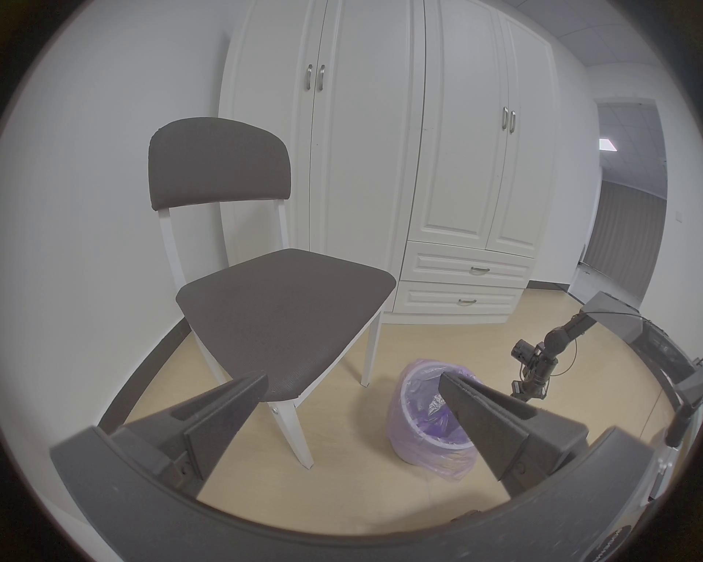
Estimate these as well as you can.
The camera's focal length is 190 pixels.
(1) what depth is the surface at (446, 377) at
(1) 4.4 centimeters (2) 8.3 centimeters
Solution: 2
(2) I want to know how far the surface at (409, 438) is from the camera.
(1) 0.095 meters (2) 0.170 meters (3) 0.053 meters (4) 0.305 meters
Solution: 4
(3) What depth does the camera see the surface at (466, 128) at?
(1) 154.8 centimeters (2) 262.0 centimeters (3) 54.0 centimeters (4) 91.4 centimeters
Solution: 3
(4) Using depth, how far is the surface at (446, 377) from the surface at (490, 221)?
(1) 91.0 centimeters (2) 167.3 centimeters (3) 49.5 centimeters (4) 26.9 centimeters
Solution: 1
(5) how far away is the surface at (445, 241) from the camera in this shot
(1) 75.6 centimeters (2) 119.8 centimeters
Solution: 1
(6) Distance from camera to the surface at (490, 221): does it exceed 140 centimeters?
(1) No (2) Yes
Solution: 1
